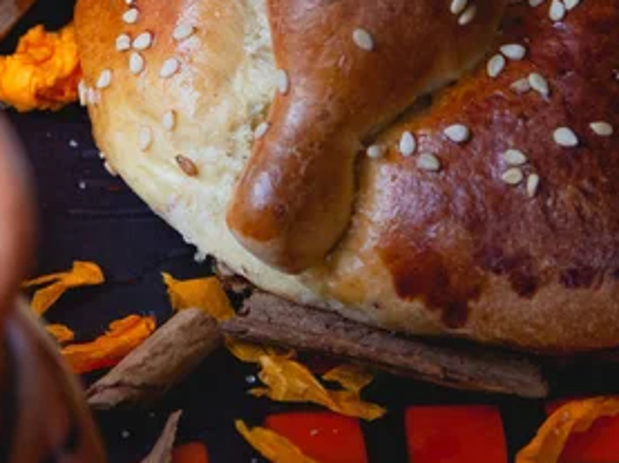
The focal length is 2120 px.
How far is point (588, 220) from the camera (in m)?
0.36
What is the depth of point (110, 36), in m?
0.41
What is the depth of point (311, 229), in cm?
36.9
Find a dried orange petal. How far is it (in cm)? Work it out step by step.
Location: (309, 388)
Opposite edges: (260, 370), (383, 414)
Apparent span = √((383 - 260)² + (414 - 370)²) = 131 px
True span ≈ 2.4 cm
Distance = focal length × true span / apparent span = 2120 × 2.4 / 131 = 38.8 cm
